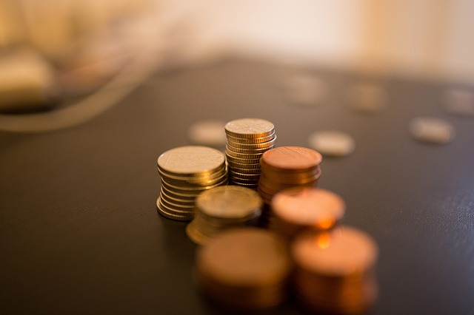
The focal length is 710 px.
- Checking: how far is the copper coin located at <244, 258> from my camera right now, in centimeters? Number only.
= 16.4
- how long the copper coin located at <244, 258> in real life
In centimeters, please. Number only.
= 2.1
